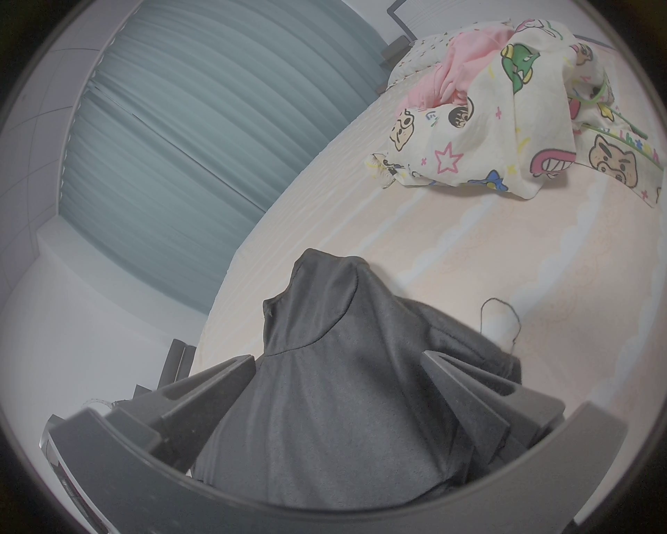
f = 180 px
Depth ordering question: the spot at <310, 389> in front of the spot at <450, 340> relative to the camera?
No
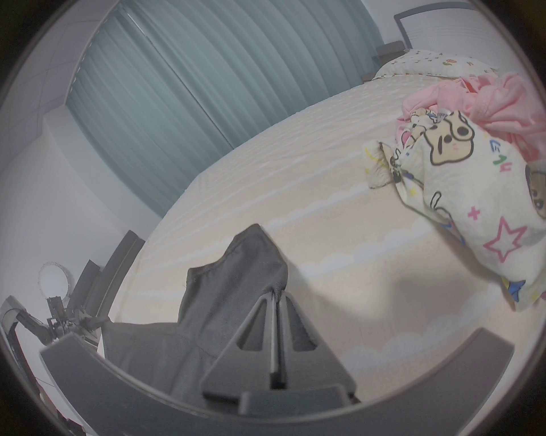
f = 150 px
Depth ordering question: the spot at <231, 162> in front of the spot at <313, 113> relative to the camera?
No
